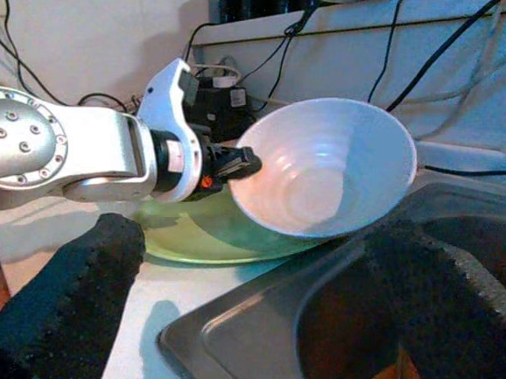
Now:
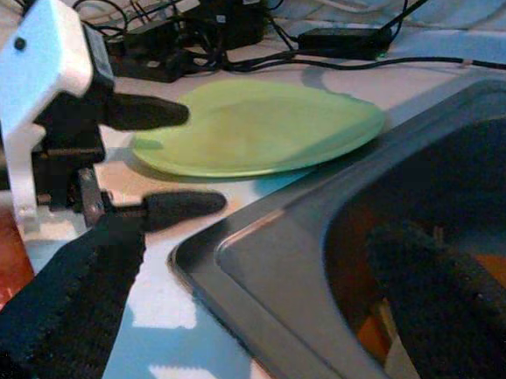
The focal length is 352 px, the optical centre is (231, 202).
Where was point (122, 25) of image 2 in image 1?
hidden
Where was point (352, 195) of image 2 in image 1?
[323, 284]
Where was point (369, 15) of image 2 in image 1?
hidden
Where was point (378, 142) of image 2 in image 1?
[346, 235]
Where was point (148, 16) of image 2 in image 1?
hidden
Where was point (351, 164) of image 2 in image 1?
[322, 255]
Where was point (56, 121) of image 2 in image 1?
moved
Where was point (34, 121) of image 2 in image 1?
moved
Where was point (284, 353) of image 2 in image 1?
out of view
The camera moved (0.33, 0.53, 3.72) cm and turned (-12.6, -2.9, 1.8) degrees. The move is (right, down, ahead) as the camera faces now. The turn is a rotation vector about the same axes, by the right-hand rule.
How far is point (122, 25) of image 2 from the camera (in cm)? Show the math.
In image 1: hidden, so can't triangulate
Depth by eye ≈ 70.8 cm
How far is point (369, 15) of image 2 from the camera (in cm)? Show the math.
In image 1: hidden, so can't triangulate
Depth by eye ≈ 51.3 cm
